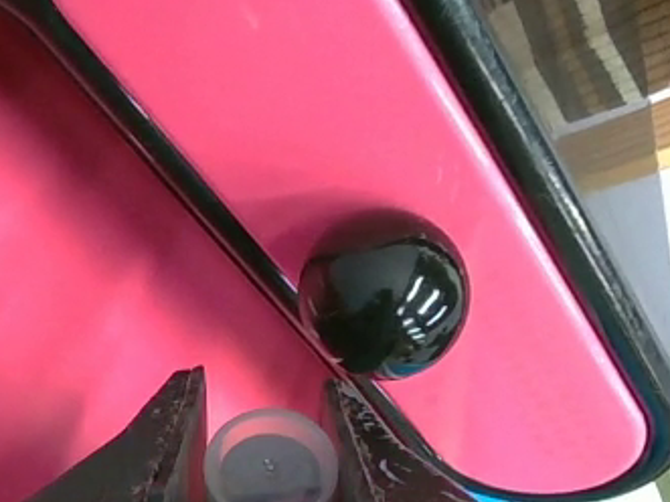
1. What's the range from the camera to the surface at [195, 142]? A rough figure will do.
Looks like 6 in.
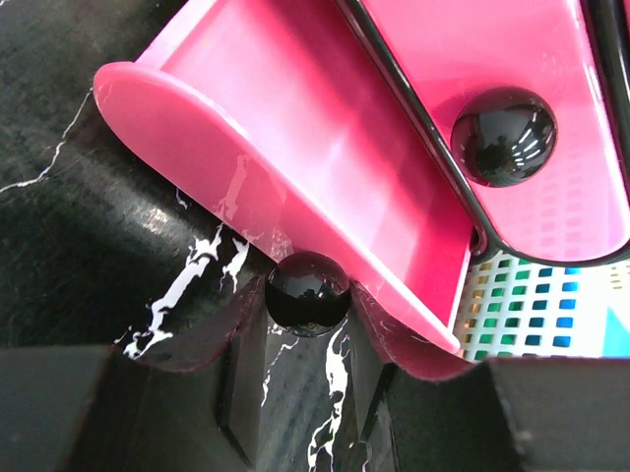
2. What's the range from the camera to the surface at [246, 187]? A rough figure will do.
Looks like 5 in.
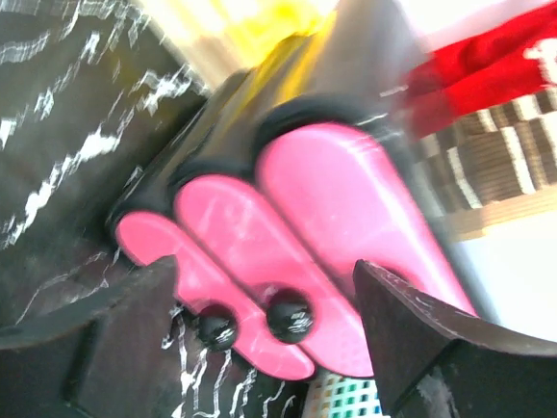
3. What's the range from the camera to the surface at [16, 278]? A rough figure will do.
Looks like 8 in.
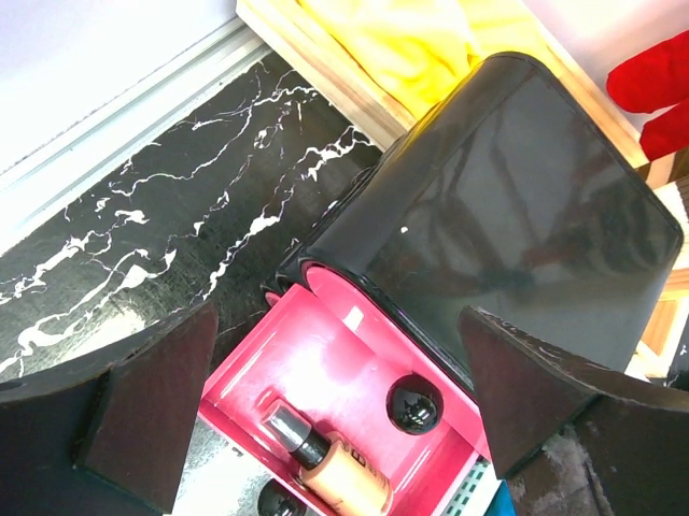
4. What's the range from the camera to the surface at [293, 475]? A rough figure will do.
Looks like 10 in.
